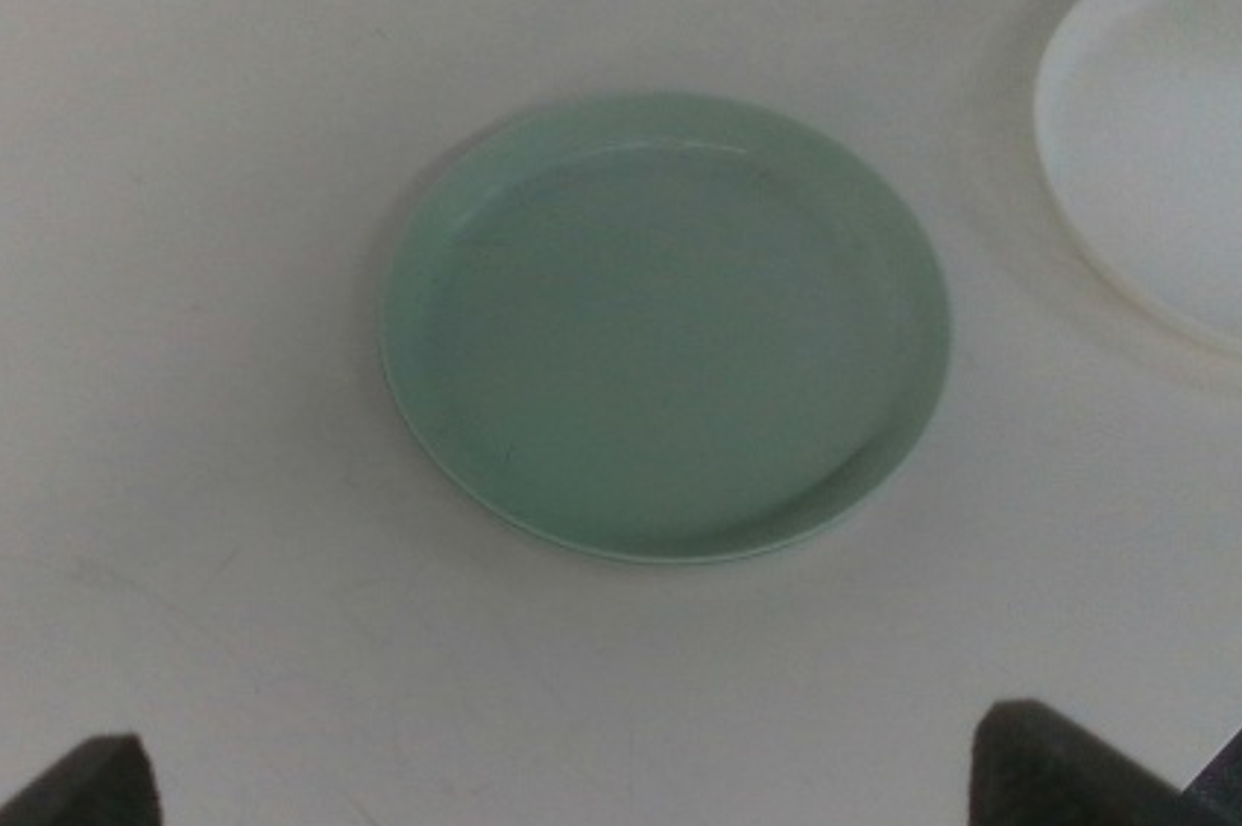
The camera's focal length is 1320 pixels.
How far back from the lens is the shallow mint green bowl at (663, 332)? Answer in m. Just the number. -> 0.459
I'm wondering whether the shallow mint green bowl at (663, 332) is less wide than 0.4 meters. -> yes
